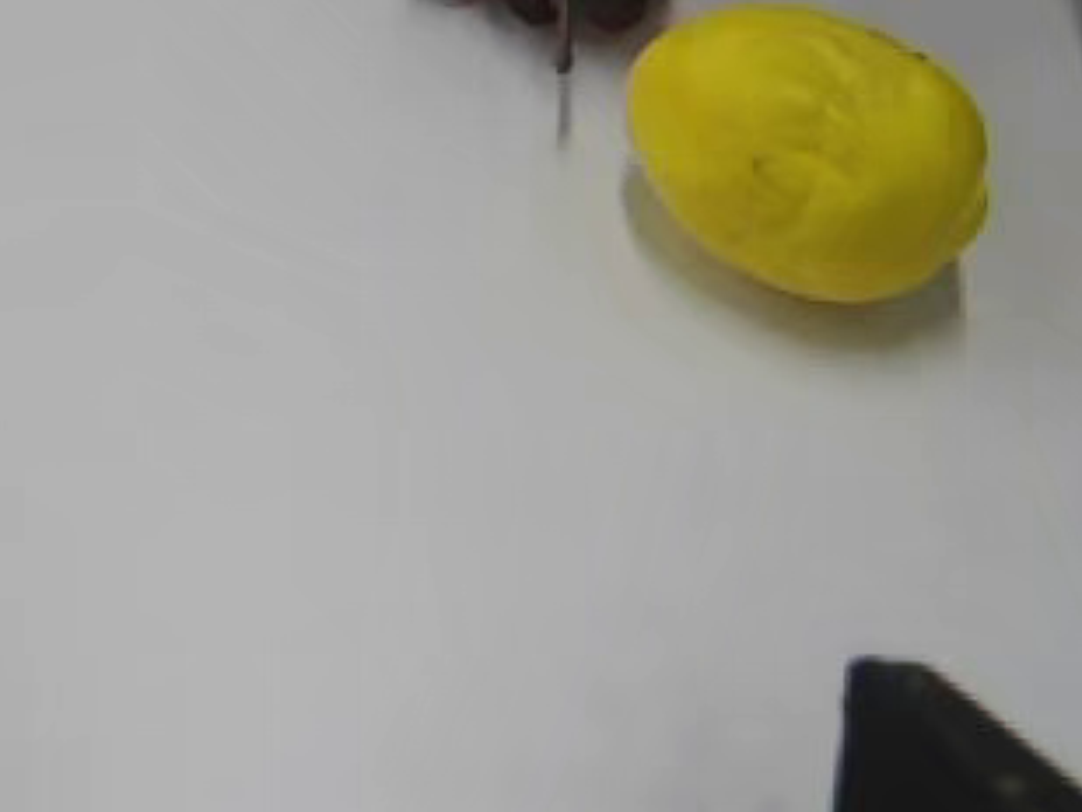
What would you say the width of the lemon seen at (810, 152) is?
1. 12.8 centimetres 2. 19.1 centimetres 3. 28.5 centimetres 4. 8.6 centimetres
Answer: 4. 8.6 centimetres
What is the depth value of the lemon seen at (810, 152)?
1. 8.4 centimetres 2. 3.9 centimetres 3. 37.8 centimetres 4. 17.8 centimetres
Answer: 3. 37.8 centimetres
